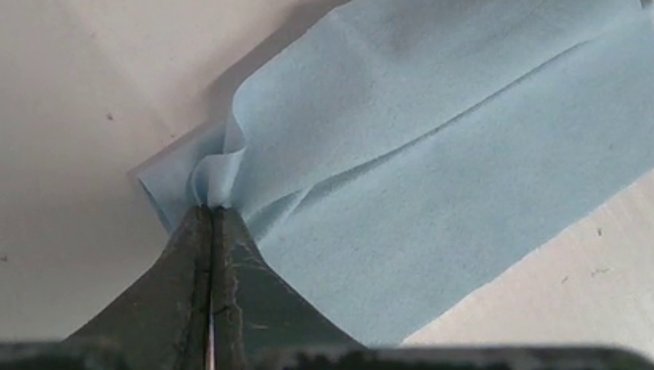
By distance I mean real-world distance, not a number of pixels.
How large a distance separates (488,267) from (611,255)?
0.117 ft

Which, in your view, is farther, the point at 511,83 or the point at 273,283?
the point at 511,83

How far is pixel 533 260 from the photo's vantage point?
183mm

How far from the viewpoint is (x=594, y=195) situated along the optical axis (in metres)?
0.188

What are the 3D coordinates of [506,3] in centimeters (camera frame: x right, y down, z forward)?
(4.3, -4.4, 17.4)

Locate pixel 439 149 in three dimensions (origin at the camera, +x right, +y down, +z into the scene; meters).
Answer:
(0.026, -0.009, 0.171)

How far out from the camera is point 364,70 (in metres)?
0.160

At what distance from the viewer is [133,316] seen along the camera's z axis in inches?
3.37

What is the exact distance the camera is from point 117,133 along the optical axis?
0.478 ft

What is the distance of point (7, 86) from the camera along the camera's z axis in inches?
5.40

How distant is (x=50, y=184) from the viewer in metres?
0.141

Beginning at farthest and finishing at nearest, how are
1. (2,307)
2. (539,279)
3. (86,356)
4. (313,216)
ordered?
(539,279) → (313,216) → (2,307) → (86,356)

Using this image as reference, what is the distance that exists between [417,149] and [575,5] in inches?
2.15

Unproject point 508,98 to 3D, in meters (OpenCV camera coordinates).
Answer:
(0.044, -0.022, 0.177)

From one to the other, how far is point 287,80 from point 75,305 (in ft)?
0.224

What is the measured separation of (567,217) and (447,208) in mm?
34

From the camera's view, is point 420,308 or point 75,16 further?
point 420,308

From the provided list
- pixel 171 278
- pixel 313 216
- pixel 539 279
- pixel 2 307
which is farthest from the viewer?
pixel 539 279

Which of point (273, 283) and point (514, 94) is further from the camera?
point (514, 94)

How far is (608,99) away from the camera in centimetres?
18.8

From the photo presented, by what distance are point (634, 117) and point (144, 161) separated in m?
0.127

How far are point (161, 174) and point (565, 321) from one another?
10.9 centimetres

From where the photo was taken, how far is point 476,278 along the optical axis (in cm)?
17.7
